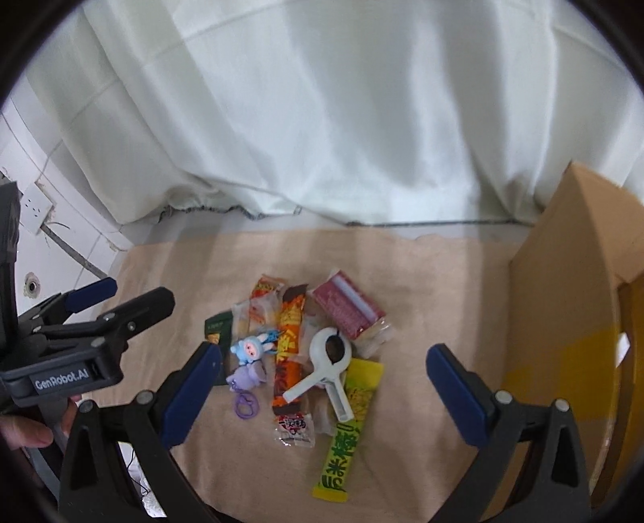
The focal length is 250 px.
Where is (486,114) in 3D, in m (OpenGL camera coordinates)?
(0.167, 0.163, -0.172)

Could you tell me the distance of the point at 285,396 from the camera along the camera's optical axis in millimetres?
184

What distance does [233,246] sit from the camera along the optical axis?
371 mm

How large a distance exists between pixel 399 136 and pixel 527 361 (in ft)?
0.920

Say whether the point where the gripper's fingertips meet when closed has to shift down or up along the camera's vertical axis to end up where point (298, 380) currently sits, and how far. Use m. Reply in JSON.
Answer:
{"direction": "down", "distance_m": 0.066}

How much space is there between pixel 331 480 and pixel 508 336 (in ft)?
0.772

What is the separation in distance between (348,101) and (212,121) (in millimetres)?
160

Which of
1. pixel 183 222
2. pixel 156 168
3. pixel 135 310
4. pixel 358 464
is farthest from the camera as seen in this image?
pixel 183 222

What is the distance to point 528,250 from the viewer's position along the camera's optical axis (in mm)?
198

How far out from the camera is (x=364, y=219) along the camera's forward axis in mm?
334

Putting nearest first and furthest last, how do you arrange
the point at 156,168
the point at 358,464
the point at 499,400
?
the point at 499,400 < the point at 358,464 < the point at 156,168

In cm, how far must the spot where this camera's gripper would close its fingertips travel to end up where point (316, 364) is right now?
9.7

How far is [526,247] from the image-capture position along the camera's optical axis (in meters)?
0.203

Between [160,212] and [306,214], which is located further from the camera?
[160,212]

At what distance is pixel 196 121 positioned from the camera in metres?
0.222

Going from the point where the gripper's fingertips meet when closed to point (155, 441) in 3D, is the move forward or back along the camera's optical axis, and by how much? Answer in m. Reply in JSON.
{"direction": "back", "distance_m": 0.084}

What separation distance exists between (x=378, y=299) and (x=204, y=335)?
224mm

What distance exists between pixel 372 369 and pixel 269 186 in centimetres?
28.2

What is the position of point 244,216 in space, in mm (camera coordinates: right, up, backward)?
(-134, 99, -405)

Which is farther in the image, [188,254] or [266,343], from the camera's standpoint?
[188,254]

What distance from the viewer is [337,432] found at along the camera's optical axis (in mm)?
200

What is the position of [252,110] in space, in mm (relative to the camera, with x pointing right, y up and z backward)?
(-81, 191, -235)

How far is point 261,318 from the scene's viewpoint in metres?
0.280

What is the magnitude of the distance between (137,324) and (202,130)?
244 millimetres

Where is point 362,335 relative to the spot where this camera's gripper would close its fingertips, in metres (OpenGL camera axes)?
(0.036, -0.021, -0.098)

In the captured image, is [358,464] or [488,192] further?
[488,192]

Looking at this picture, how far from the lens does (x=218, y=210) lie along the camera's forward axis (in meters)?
0.433
